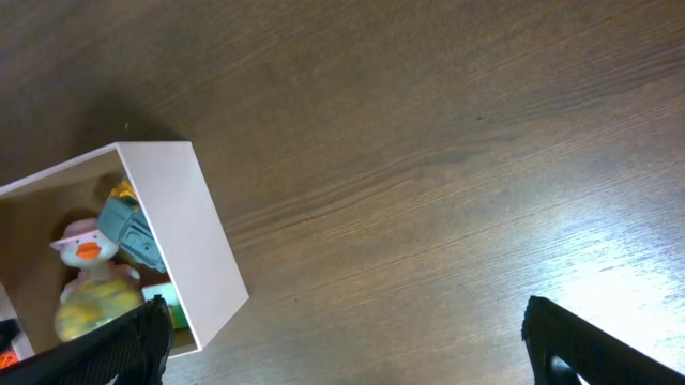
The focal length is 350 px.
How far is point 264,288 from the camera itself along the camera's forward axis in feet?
1.27

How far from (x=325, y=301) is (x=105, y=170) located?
27.7 cm

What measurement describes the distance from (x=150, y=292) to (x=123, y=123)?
18.8 cm

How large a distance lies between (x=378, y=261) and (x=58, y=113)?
15.72 inches

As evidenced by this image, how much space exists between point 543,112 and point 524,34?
2.88 inches

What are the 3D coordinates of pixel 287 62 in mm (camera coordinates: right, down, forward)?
(-52, -130, 349)

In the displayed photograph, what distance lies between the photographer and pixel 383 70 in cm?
33.7

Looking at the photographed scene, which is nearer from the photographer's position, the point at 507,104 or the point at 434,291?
the point at 507,104

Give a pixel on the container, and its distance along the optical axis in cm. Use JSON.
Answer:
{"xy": [183, 235], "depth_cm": 31.3}

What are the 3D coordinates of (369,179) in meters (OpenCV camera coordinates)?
(0.031, -0.012, 0.353)

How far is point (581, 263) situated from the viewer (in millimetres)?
335

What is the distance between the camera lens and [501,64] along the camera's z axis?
321 mm

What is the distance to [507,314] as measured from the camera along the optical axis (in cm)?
35.3

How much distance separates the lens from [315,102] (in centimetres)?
35.0

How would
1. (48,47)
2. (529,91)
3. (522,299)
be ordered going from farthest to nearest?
(48,47), (522,299), (529,91)

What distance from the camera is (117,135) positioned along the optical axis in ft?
1.27

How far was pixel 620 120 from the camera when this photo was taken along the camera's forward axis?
31.3 cm

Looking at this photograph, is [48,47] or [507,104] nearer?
[507,104]
